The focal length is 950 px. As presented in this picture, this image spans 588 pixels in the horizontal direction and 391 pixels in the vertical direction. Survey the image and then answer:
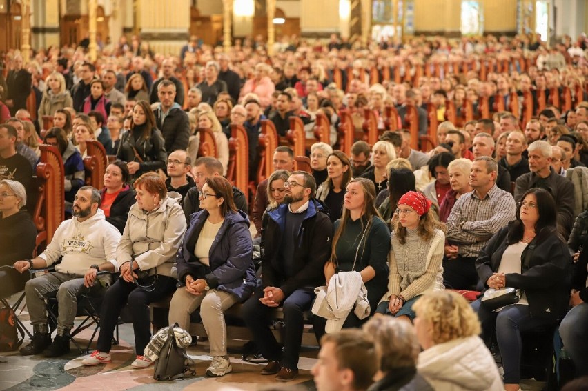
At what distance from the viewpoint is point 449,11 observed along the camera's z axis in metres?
37.8

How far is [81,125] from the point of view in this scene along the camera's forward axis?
934 centimetres

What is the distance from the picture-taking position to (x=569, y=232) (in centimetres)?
691

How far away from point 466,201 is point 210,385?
7.29 feet

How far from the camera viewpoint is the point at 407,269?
232 inches

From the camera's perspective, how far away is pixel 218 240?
6.20 m

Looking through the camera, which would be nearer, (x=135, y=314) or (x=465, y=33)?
(x=135, y=314)

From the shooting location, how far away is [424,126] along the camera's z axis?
44.4 feet

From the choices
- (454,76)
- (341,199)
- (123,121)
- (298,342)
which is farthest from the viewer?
(454,76)

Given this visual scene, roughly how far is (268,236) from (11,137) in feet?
10.3

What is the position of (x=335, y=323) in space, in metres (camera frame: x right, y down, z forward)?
(0.25, 0.79, 5.79)

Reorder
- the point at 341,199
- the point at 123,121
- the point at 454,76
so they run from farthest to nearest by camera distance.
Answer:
the point at 454,76, the point at 123,121, the point at 341,199

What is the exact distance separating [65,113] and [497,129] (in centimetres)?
474

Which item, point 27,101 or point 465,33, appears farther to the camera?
point 465,33

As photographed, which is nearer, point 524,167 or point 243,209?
point 243,209

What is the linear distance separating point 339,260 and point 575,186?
2354 mm

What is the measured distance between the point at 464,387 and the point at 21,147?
6003 mm

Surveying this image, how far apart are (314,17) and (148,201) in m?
26.7

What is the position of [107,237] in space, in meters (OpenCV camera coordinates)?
(-1.32, 0.30, 6.68)

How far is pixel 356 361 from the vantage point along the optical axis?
11.5ft

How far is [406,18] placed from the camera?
38.2 metres

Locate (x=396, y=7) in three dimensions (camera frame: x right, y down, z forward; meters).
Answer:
(4.01, -7.37, 36.97)

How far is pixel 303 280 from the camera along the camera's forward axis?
6.09 meters
